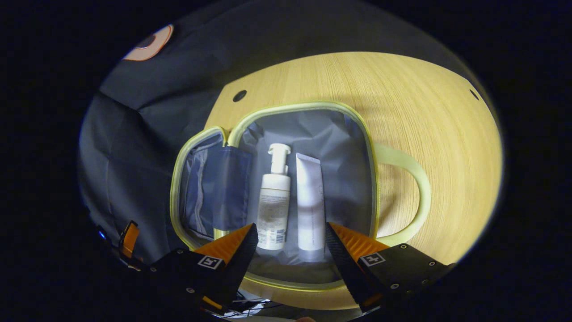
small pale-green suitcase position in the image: [370, 147]
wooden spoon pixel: not in this picture
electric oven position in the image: electric oven not found
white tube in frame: Y
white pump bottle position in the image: [273, 201]
